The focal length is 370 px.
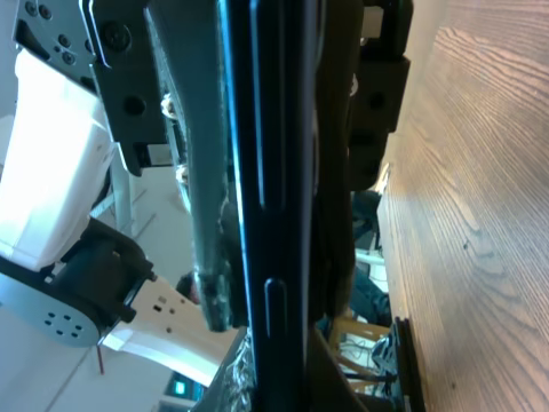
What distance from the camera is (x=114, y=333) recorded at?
1.102 feet

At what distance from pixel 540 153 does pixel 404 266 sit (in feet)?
1.055

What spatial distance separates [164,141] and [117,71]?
27 mm

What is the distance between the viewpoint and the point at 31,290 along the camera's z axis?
30.1 cm

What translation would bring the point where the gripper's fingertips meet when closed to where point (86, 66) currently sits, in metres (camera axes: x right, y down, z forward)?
(-0.100, -0.105, 0.097)

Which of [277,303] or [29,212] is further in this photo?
[29,212]

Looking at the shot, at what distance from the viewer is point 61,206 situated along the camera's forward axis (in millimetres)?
270

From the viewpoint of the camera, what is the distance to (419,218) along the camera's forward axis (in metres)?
0.552

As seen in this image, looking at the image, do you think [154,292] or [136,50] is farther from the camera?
[154,292]

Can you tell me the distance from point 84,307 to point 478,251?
36.5 centimetres

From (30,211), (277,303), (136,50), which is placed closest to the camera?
(277,303)

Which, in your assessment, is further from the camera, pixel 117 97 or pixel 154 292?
pixel 154 292

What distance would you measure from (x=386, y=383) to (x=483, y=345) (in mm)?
204

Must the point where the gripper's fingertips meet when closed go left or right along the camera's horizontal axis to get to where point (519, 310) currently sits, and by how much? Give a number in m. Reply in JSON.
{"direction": "right", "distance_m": 0.187}

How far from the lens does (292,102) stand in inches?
2.02

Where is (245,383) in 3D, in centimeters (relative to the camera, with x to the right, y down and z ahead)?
(-0.5, 3.0, 6.2)

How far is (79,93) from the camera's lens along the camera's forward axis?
21.1 centimetres

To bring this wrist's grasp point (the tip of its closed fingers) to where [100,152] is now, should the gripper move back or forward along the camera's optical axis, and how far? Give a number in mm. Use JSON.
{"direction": "forward", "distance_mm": 158}

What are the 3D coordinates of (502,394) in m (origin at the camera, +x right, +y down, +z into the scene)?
(0.182, 0.150, 0.284)

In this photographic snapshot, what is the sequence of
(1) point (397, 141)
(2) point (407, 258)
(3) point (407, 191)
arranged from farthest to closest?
(1) point (397, 141), (3) point (407, 191), (2) point (407, 258)

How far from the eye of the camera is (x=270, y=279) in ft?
0.201

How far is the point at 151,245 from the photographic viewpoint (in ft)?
13.701

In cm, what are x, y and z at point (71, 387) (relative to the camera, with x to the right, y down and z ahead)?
(-183.0, 164.0, 343.6)

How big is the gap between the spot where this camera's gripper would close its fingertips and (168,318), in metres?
0.293

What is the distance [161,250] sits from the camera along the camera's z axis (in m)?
4.173

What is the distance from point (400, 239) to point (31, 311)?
52.5 centimetres

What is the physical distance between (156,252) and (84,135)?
13.611 ft
